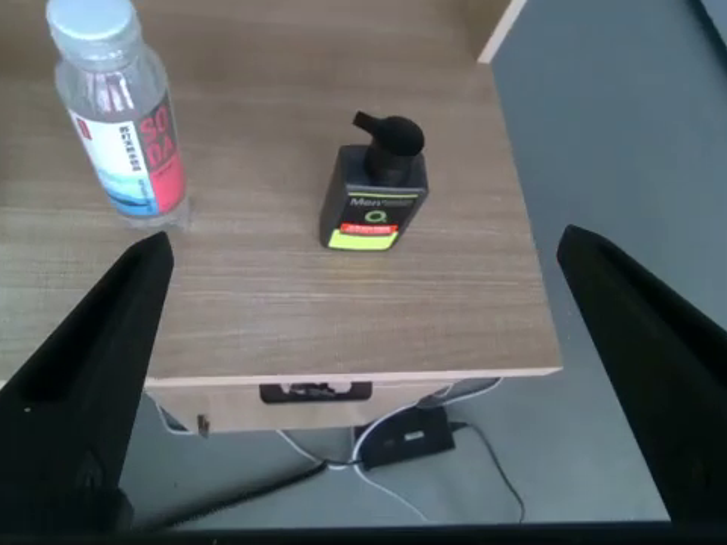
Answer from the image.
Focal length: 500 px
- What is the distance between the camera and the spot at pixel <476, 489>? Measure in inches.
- It's roughly 41.9 in from the lens.
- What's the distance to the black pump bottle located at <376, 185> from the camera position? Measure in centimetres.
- 35.6 cm.
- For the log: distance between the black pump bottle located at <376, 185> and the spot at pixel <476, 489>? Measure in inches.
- ~35.9 in
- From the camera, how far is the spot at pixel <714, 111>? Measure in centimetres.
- Approximately 161.0 cm.
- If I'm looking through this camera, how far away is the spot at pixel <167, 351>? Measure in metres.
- Estimated at 0.363 m.
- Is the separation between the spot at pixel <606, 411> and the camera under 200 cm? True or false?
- true
